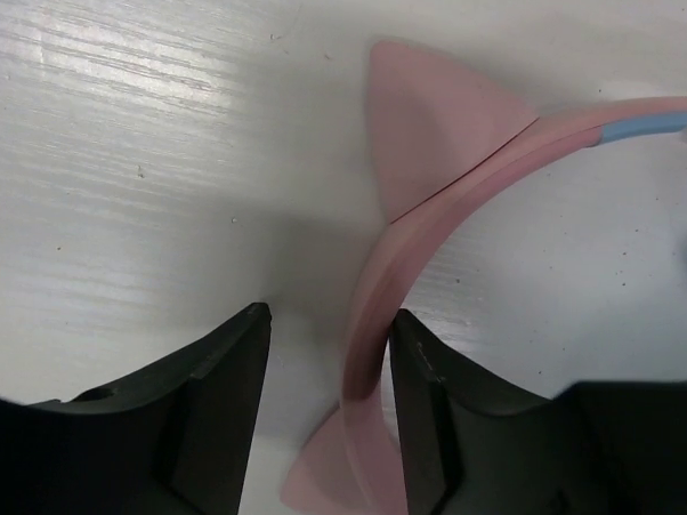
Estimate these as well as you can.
Q1. Give me the range from the camera to the point at (434, 89). No need to be exact. Spell it out.
A1. thirteen centimetres

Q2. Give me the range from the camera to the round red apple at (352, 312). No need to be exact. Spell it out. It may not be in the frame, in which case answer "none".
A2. none

Q3. Locate a pink headband with one point. It may not be in the frame, in which case answer "none".
A3. (372, 318)

